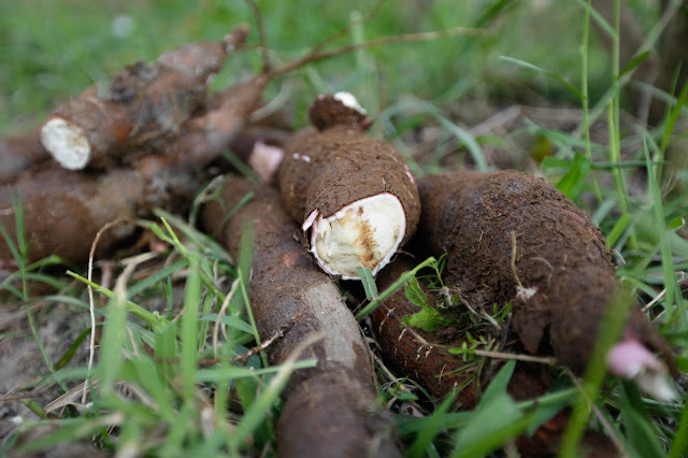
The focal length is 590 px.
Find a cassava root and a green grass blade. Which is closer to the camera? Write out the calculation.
Cassava root: at (532, 266), depth ≈ 29.3 cm
Green grass blade: at (190, 330), depth ≈ 26.0 cm
Depths: 26.0 < 29.3
Closer: green grass blade
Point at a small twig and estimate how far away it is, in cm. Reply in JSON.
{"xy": [371, 44], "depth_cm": 53.2}
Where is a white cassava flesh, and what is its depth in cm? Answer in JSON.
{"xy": [357, 235], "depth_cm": 32.7}
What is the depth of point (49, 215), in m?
0.429
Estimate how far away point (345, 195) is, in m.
0.322
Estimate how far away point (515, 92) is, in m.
0.750
